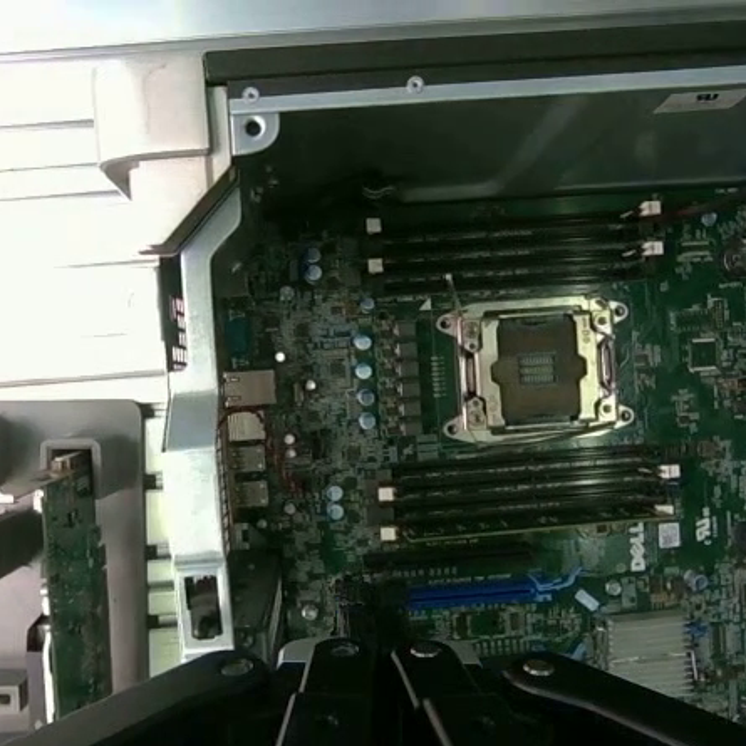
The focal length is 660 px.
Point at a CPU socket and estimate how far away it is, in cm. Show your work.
Location: (538, 378)
Opposite edges: (459, 376), (614, 364)
Apparent size = √((614 - 459)² + (376 - 364)²) = 155 px
Physical size ≈ 8.3 cm
Depth = focal length × physical size / apparent size = 660 × 8.3 / 155 = 35.3 cm
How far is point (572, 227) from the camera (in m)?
0.346
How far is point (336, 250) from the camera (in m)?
0.345
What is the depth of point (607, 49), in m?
0.204
